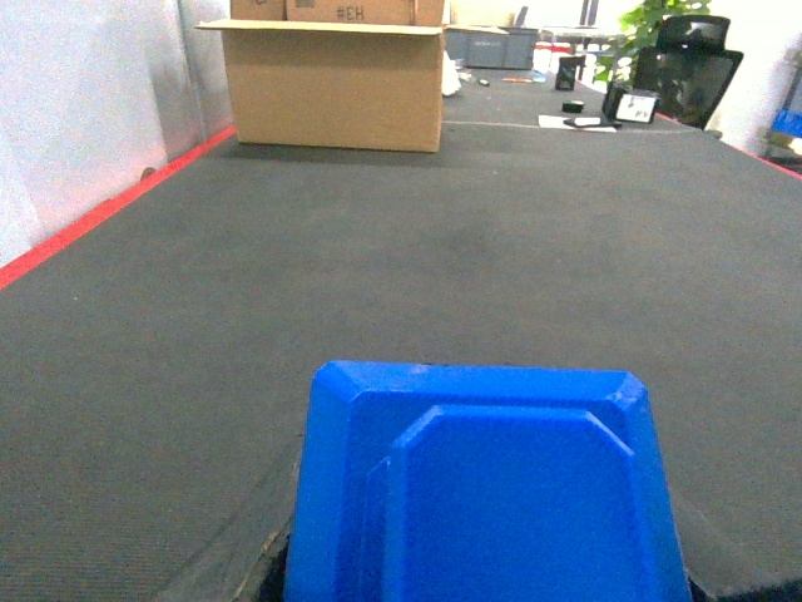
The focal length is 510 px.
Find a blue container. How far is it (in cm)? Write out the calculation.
Location: (458, 483)
Opposite edges: (300, 482), (664, 482)
Apparent span = 664 - 300 = 364 px
True span ~ 4.7 cm
Depth = focal length * true span / apparent span = 510 * 4.7 / 364 = 6.6 cm
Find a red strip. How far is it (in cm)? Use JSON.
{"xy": [95, 216], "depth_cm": 78.9}
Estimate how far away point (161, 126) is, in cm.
100.5
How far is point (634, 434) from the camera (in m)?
0.066
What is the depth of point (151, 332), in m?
0.505
